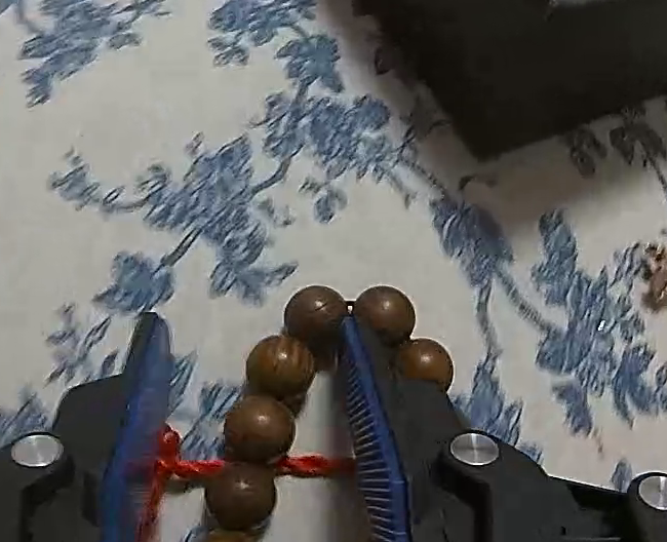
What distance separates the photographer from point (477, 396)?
139 mm

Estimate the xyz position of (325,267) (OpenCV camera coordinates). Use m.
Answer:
(-0.002, -0.001, 0.148)

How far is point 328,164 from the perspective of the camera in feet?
0.528

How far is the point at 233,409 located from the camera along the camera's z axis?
125mm

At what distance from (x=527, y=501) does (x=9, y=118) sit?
0.156 metres

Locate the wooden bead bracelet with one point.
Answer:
[260,458]

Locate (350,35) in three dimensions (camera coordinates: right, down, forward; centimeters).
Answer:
(0.6, -7.1, 18.4)

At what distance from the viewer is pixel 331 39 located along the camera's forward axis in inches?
7.15

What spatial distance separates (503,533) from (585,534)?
1.5 centimetres

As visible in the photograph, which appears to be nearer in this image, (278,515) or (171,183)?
(278,515)

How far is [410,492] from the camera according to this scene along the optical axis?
0.263 ft

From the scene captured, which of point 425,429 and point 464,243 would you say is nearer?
point 425,429

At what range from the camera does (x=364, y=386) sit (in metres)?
0.103

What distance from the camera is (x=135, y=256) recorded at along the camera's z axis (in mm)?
142

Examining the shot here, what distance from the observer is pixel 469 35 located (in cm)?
14.7

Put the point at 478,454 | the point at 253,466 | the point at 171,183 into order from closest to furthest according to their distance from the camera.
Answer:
the point at 478,454 → the point at 253,466 → the point at 171,183

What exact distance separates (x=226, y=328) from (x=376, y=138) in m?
0.066
